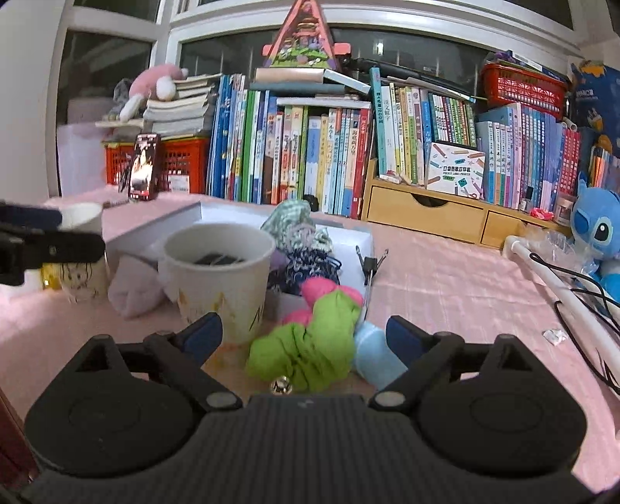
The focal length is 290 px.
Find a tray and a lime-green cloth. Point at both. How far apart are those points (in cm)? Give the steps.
Tray: pixel (143, 242), depth ≈ 34.2 cm
Lime-green cloth: pixel (313, 356), depth ≈ 16.4 cm
Difference in the image plane ≈ 23.4 cm
Depth difference = 34.2 − 16.4 = 17.8 cm
Distance = √(difference in the image plane² + depth difference²) = √(23.4² + 17.8²) = 29.4 cm
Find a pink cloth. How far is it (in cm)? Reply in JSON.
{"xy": [442, 284], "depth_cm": 34.3}
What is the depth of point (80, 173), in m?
0.608
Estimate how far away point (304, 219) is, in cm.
35.2
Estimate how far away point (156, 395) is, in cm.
5.2
